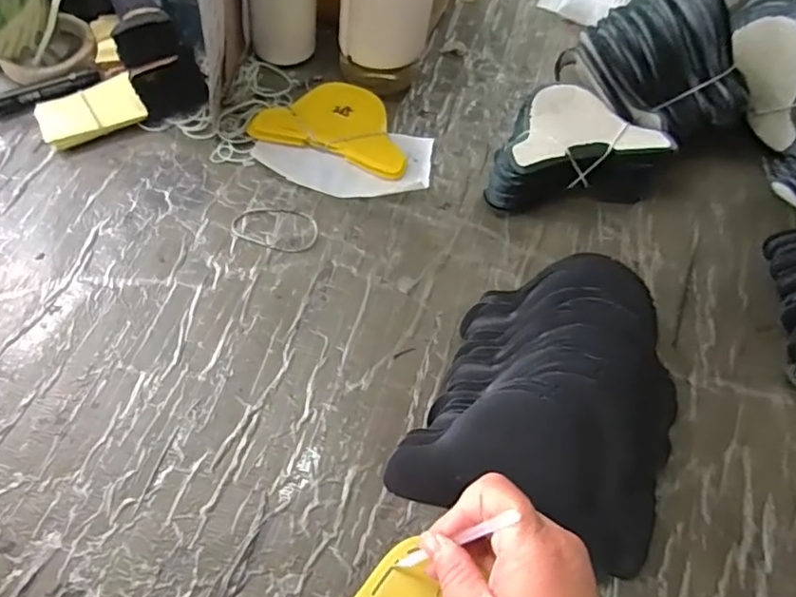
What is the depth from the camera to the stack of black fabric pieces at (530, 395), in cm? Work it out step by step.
Edges: (622, 263), (530, 502)
True size across the line of sight ≈ 17.0 cm
Size in pixels = √((622 − 530)² + (502 − 263)²) = 256 px
Focal length ≈ 560 px
Depth = focal length × true size / size in pixels = 560 × 17.0 / 256 = 37.2 cm
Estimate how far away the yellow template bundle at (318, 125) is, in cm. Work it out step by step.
Edges: (249, 121), (406, 168)
True size across the line of sight ≈ 15.1 cm
Size in pixels = √((406 − 249)² + (168 − 121)²) = 164 px
Depth = focal length × true size / size in pixels = 560 × 15.1 / 164 = 51.6 cm
